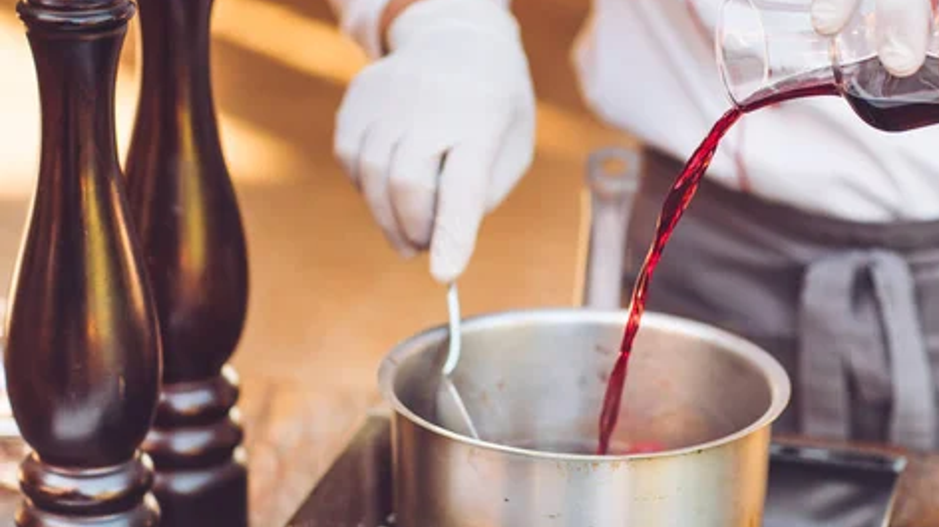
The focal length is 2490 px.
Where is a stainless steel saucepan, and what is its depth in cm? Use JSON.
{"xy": [556, 466], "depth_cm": 107.5}
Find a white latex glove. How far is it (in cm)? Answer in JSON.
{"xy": [440, 126], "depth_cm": 132.9}
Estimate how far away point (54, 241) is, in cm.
107.1
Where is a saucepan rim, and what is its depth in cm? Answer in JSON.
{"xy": [593, 317], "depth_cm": 125.1}
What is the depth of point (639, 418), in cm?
127.5
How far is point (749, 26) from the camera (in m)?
1.14
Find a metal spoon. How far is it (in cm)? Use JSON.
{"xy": [446, 384], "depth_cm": 122.4}
